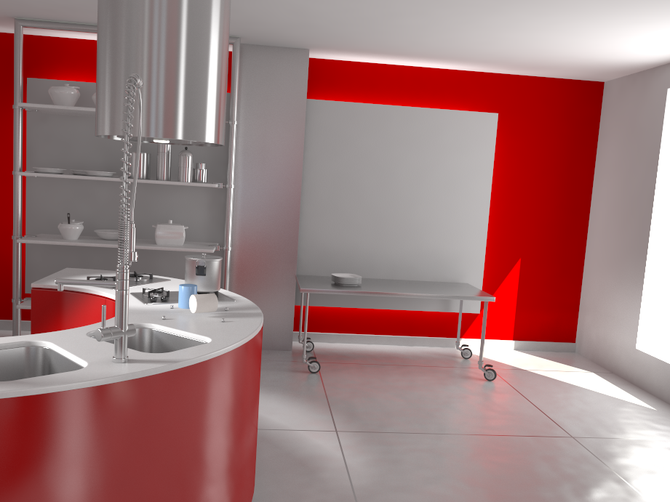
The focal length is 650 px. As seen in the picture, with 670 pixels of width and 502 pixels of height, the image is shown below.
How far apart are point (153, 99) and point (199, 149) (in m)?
2.53

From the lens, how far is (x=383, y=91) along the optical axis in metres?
5.90

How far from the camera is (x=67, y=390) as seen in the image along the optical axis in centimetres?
192

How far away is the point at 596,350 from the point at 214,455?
4.64 meters

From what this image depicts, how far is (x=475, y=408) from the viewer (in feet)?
14.7

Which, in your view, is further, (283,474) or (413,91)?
(413,91)

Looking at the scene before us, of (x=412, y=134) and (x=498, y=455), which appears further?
(x=412, y=134)

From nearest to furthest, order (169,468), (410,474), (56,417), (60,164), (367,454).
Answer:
(56,417), (169,468), (410,474), (367,454), (60,164)

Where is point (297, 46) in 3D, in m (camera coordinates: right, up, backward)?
(-0.31, 1.69, -5.34)

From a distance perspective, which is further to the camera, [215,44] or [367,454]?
[367,454]

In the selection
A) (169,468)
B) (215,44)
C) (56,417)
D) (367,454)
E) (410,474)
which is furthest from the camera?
(367,454)

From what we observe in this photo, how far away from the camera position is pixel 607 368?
18.9ft

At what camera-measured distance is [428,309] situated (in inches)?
231

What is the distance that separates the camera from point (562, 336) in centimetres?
634

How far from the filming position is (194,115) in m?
3.08

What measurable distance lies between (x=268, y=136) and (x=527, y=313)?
302 centimetres

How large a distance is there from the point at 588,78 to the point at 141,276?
449 cm

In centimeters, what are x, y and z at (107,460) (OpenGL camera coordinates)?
(-68, -63, -191)

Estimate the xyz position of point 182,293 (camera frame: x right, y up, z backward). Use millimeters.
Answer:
(-670, -189, -2828)

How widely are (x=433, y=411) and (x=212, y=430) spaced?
2416 millimetres

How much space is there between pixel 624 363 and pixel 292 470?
11.3ft

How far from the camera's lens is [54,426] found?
1796 millimetres

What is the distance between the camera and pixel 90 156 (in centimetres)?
540
